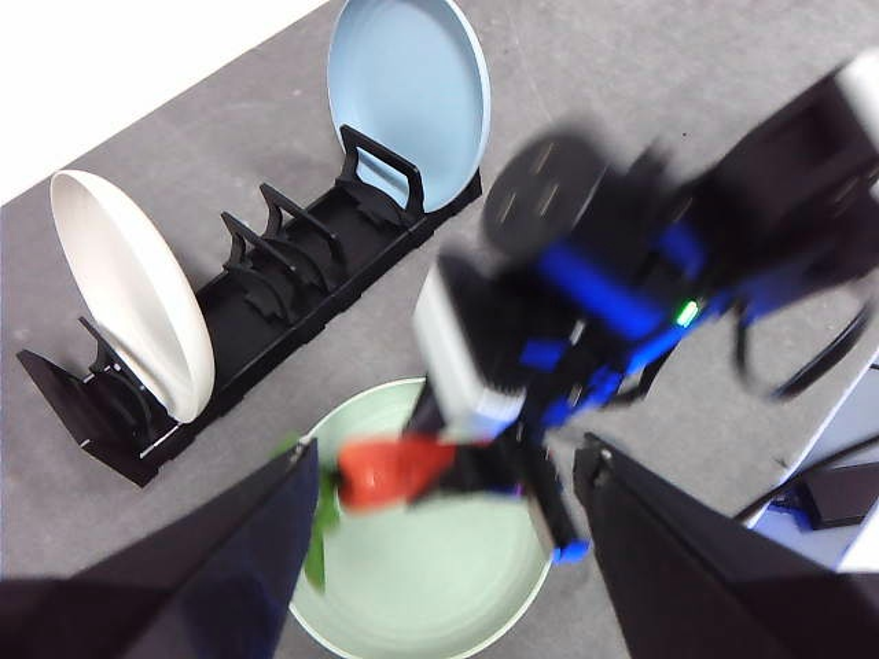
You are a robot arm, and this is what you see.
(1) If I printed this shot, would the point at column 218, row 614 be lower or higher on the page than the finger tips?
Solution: lower
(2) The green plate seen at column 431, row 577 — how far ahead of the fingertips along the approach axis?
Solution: 22.5 cm
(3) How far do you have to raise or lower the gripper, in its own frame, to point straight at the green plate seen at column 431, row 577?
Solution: down by 23.5 cm
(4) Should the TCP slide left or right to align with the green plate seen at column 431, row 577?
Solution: left
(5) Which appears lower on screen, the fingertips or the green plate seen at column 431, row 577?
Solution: the green plate seen at column 431, row 577
